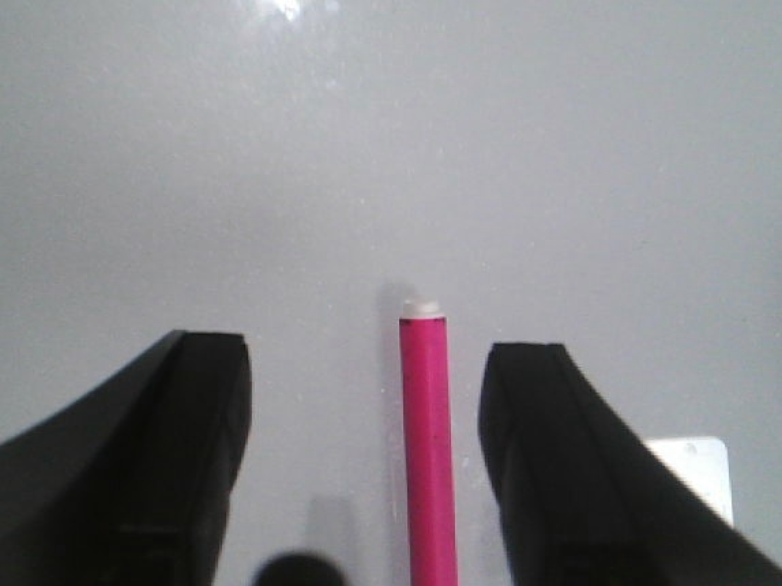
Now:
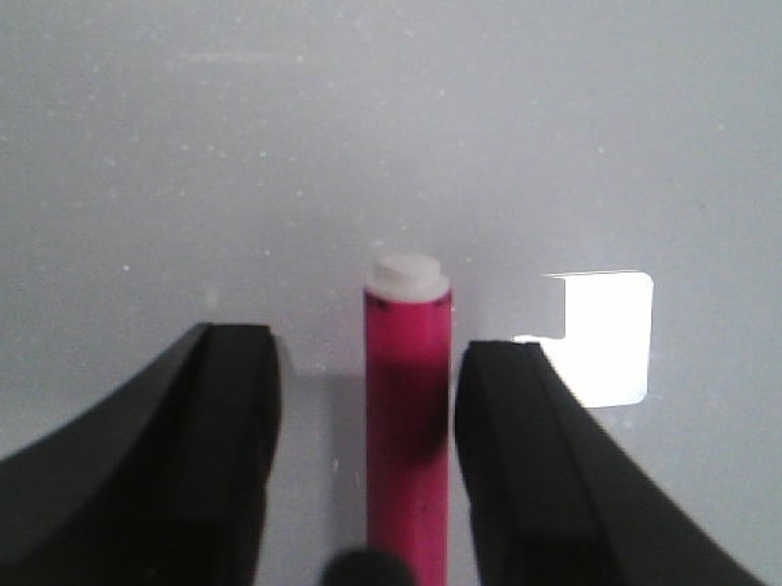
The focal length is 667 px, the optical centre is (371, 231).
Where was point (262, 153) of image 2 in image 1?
[348, 254]
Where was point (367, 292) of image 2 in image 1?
[401, 318]
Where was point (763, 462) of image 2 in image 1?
[645, 430]
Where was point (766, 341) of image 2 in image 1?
[632, 352]
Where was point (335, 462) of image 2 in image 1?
[390, 424]
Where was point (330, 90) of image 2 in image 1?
[381, 223]
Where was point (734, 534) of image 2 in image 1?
hidden
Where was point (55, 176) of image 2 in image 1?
[251, 268]
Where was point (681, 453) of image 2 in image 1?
hidden
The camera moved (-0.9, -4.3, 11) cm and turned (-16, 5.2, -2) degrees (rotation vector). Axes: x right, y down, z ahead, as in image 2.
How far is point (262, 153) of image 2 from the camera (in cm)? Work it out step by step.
Match in image 1: (348, 254)
Lens distortion: small
Corrected for the turn = (348, 254) rotated by (16, -5.2, 2) degrees = (288, 62)
Disparity in y = 62 - 153 = -91 px
Pixels from centre = 62 - 231 = -169 px
Depth = (focal length · move down - pixels from centre · move ahead) / disparity = (667 · (-4.3) - (-169) · 11) / (-91) = (-2868.1 - (-1859)) / (-91) = -1009.1 / (-91) = 11.1 cm
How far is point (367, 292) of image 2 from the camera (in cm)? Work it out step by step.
Match in image 1: (401, 318)
Lens distortion: small
Corrected for the turn = (401, 318) rotated by (16, -5.2, 2) degrees = (340, 130)
Disparity in y = 130 - 292 = -162 px
Pixels from centre = 130 - 231 = -101 px
Depth = (focal length · move down - pixels from centre · move ahead) / disparity = (667 · (-4.3) - (-101) · 11) / (-162) = (-2868.1 - (-1111)) / (-162) = -1757.1 / (-162) = 10.8 cm
